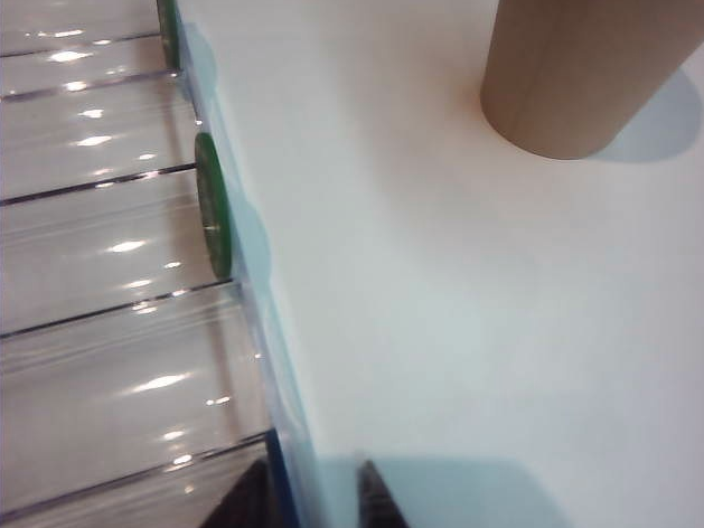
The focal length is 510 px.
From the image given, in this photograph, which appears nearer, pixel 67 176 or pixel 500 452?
pixel 500 452

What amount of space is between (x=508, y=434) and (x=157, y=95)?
0.160 meters

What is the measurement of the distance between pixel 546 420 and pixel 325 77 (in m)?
0.141

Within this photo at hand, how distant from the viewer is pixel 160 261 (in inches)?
5.95

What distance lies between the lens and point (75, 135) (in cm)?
17.2

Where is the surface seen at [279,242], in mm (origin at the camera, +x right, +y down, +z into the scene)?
(-22, -7, 158)

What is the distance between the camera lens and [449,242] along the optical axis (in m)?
0.162

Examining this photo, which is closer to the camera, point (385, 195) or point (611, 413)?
point (611, 413)

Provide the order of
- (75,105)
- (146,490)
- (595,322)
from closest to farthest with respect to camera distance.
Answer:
(146,490)
(595,322)
(75,105)

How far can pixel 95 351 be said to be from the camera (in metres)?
0.137

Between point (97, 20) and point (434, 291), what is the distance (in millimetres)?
167

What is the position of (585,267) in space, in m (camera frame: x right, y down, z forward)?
(0.074, 0.001, 0.161)

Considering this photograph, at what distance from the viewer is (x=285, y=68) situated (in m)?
0.194

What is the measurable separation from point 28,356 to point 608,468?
15.4 centimetres

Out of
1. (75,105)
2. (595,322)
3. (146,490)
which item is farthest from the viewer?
(75,105)

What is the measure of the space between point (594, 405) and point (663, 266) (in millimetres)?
56

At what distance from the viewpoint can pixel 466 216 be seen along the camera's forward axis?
0.167 metres

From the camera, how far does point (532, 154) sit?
182mm

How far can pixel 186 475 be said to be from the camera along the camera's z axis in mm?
124

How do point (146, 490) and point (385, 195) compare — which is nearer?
point (146, 490)

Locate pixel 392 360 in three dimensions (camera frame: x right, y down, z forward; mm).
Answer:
(11, 27, 142)

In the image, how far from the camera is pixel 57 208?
15.8 centimetres

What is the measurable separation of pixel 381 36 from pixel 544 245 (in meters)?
0.109
